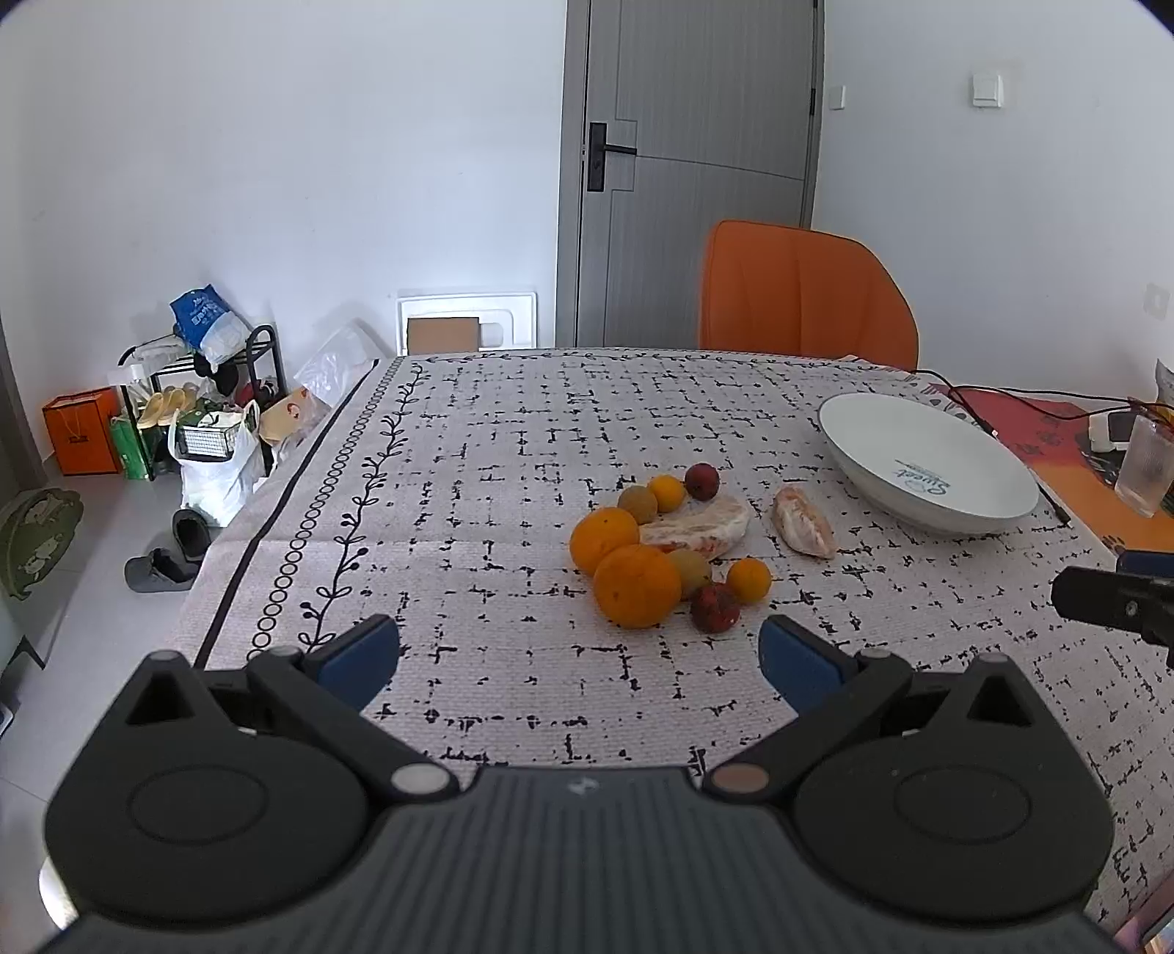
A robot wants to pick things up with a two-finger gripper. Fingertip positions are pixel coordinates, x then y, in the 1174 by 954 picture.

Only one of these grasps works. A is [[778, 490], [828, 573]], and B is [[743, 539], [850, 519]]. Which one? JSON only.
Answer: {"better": "A", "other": "blocked"}

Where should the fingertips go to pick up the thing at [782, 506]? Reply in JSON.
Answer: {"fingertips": [[765, 528], [839, 528]]}

